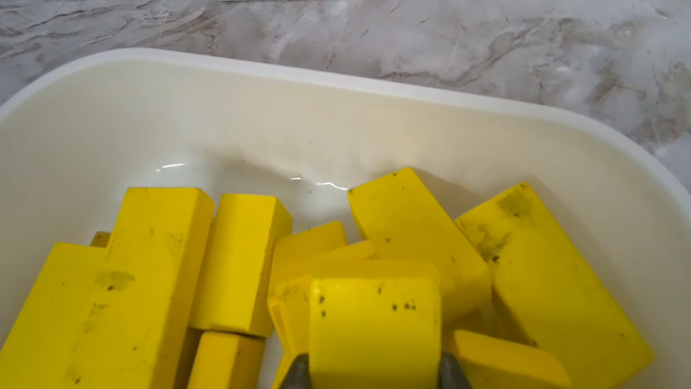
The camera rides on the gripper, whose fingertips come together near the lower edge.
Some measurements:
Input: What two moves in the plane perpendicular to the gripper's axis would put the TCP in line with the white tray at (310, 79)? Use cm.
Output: 2.5 to the left, then 5.2 up
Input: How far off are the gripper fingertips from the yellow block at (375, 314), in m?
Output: 0.027
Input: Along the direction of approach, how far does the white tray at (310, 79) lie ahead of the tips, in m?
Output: 0.071
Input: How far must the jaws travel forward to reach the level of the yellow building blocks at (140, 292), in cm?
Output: 2.7
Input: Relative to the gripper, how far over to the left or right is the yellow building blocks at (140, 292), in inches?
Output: 3.0 to the left
